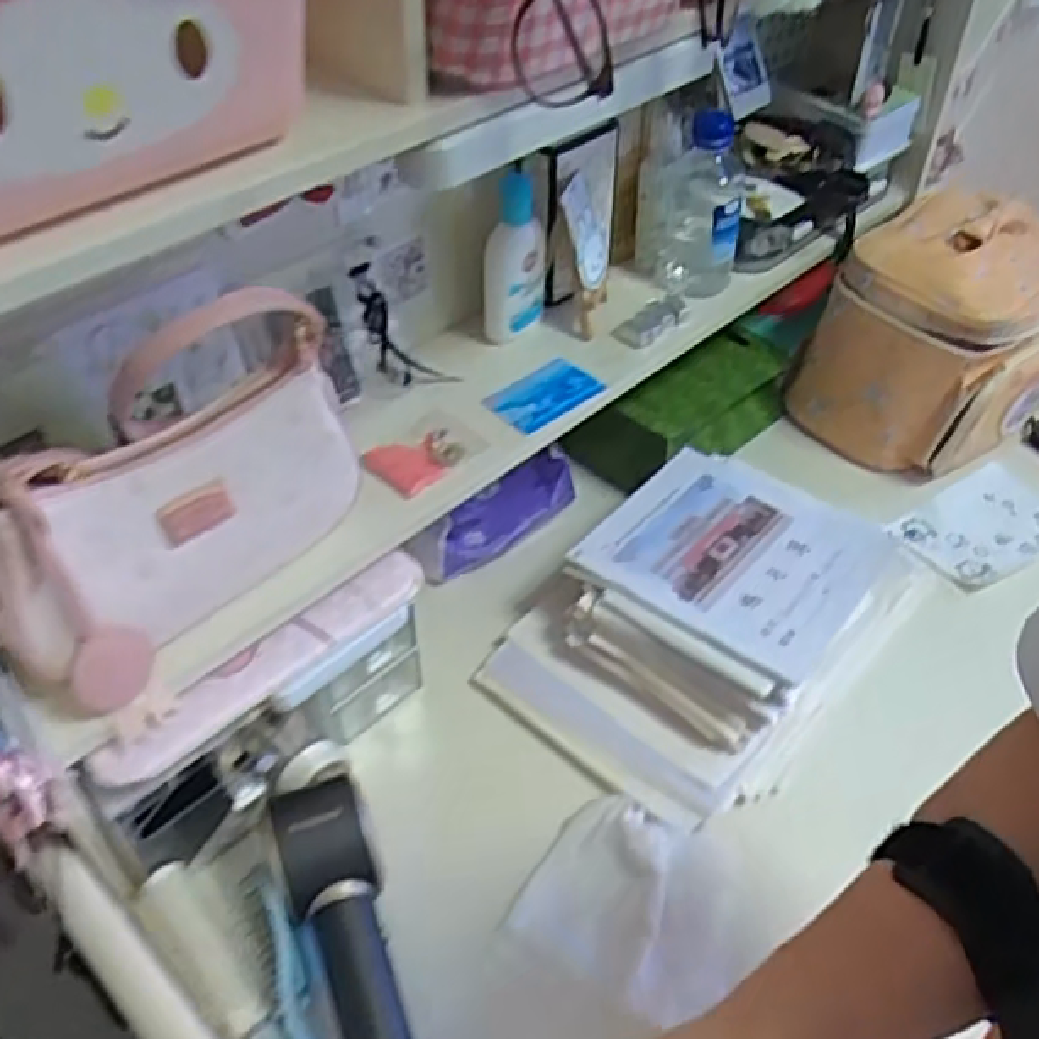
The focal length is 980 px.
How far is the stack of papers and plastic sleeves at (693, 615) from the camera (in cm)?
73.4
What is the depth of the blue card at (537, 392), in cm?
74.7
